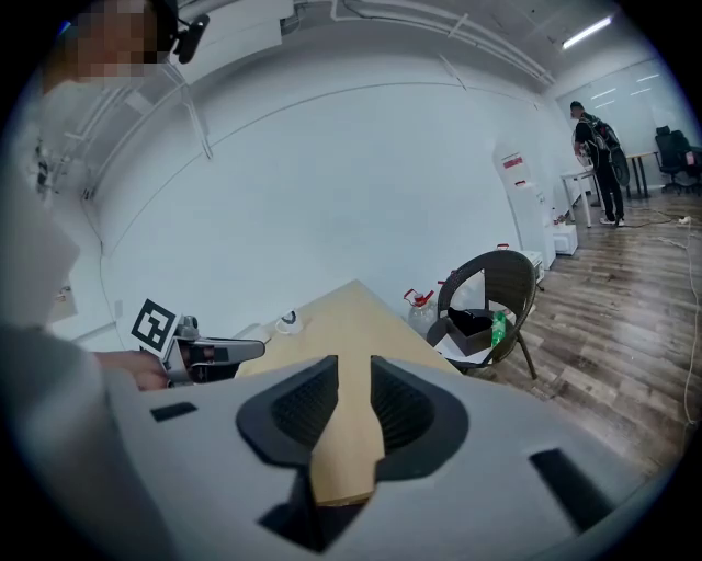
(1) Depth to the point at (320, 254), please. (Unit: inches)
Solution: The depth is 41.1 inches.
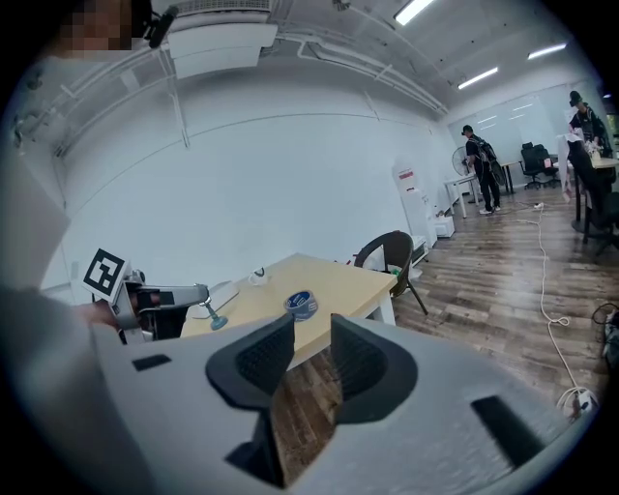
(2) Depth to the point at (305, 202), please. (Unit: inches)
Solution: The depth is 53.8 inches.
